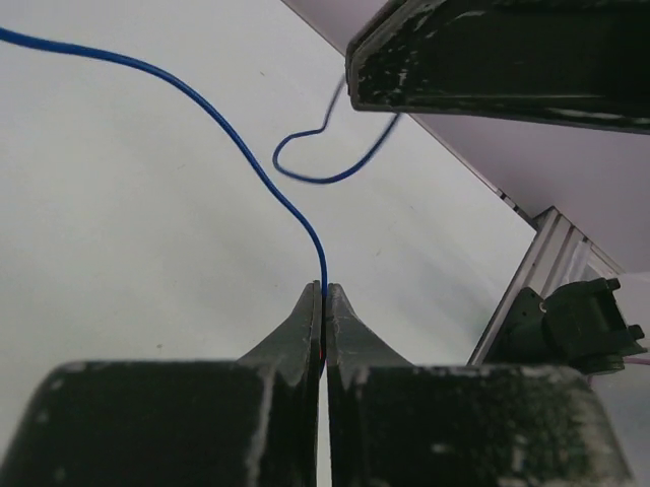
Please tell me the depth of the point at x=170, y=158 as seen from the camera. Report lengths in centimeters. 44.8cm.
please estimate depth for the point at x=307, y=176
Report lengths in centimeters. 51.3cm.
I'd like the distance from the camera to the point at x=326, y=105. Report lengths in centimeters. 60.0cm.
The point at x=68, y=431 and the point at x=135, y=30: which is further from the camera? The point at x=135, y=30.
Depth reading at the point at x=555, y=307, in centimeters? 40.9cm.
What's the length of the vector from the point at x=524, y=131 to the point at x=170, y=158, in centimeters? 54.4cm.
